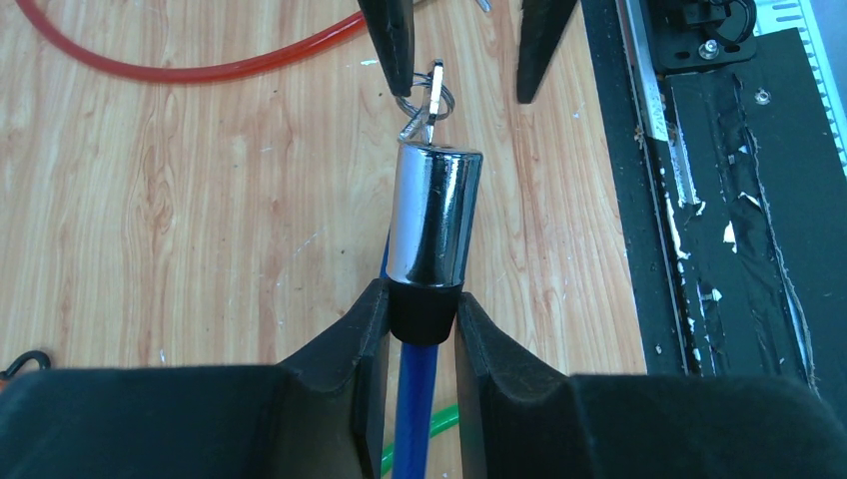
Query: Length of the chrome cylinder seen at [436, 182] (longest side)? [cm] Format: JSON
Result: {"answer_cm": 3.9}
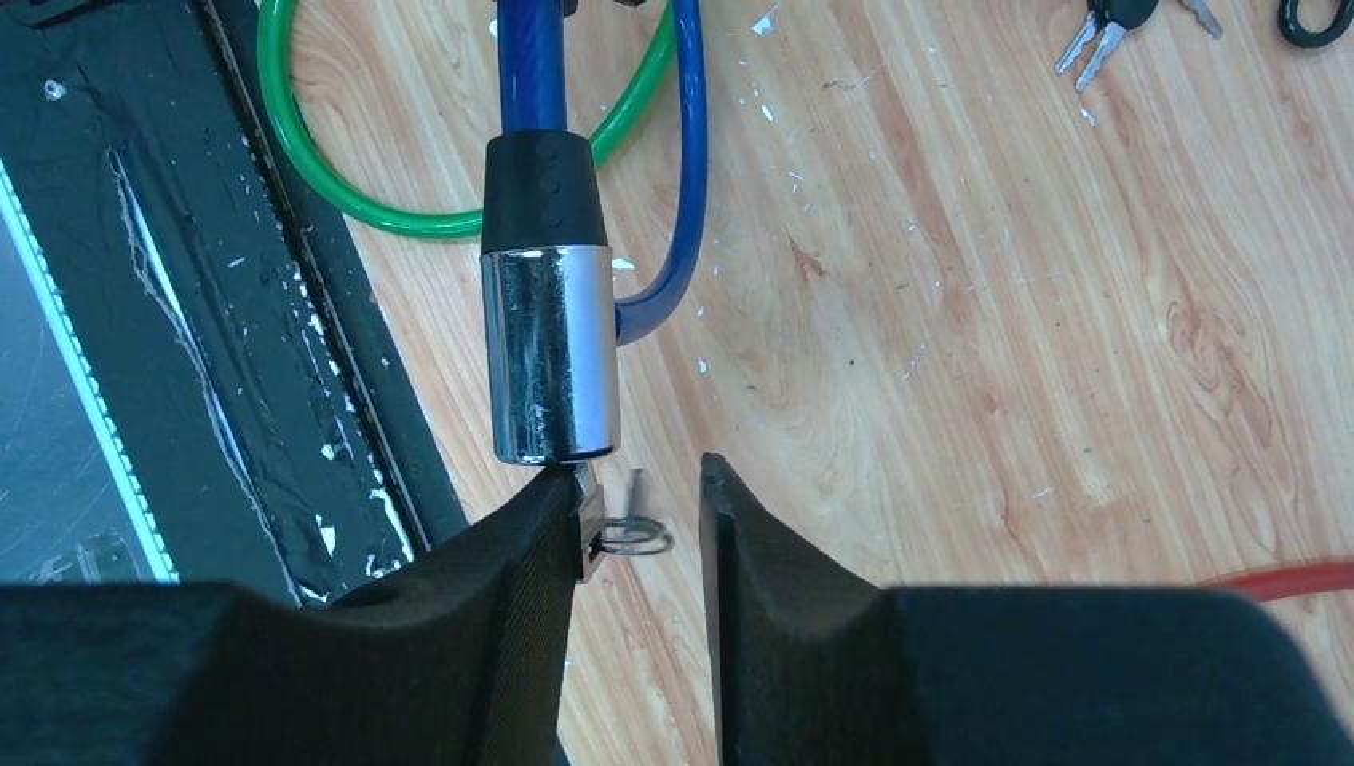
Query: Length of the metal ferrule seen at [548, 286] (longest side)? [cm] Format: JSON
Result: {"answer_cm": 3.9}
